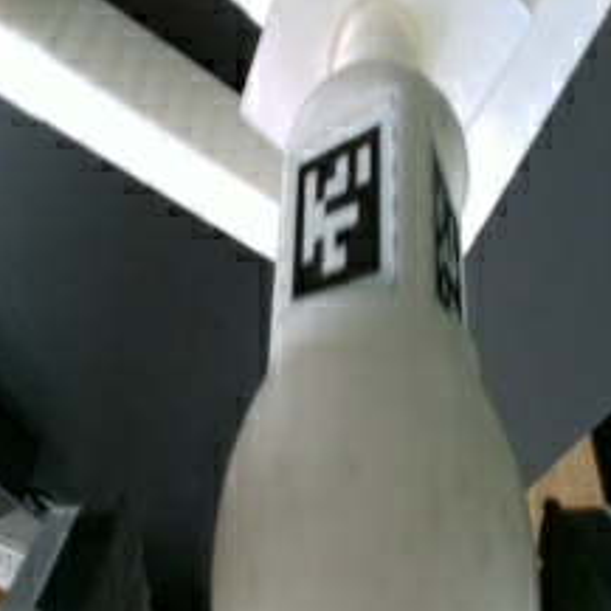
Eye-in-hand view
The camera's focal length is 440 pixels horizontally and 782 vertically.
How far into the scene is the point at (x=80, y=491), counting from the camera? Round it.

Approx. 40 cm.

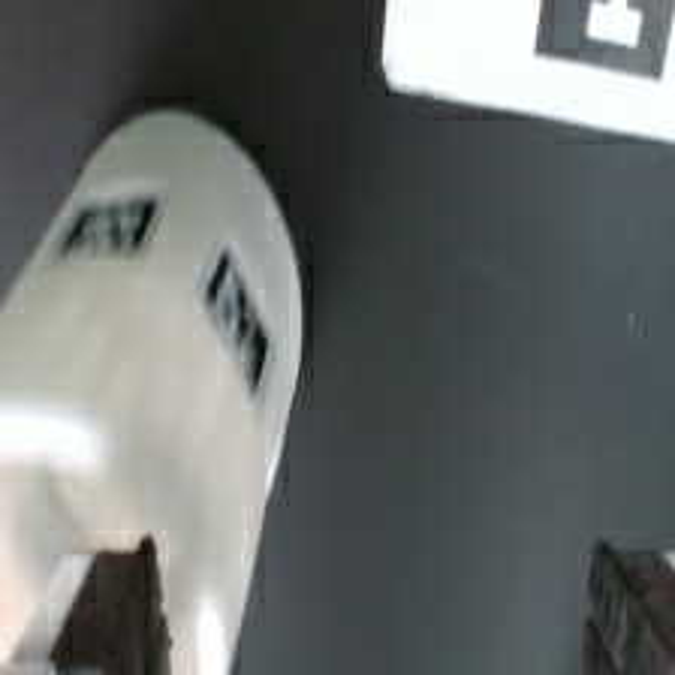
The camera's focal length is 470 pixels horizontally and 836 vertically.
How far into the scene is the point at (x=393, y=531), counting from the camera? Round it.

Approx. 21 cm.

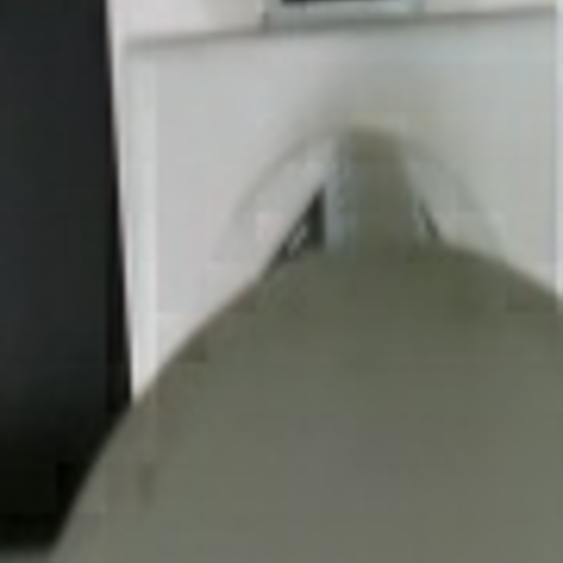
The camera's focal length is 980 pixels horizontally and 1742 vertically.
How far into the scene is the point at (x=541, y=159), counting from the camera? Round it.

Approx. 13 cm.

